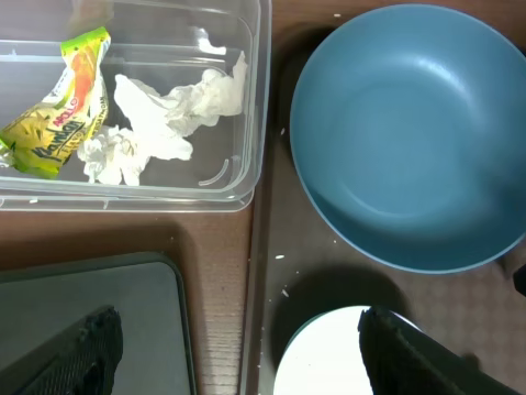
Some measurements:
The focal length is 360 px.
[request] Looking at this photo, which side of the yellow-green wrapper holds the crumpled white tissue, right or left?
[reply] right
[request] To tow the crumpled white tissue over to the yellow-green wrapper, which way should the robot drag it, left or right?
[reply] left
